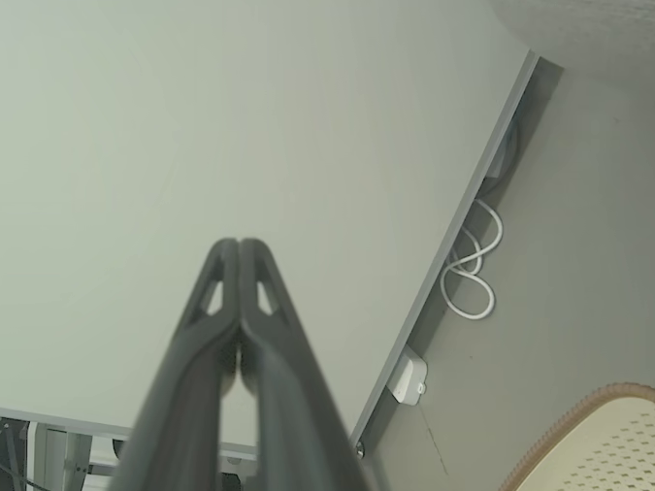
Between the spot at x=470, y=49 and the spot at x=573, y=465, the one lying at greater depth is the spot at x=470, y=49.
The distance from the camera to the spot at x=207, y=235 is 775 mm.
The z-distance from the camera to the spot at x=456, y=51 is 714 mm.
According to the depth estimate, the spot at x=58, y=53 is 596 mm from the camera.
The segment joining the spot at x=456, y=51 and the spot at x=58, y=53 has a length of 566 mm.
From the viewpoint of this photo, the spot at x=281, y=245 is 805 mm away.
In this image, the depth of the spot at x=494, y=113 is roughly 773 mm.
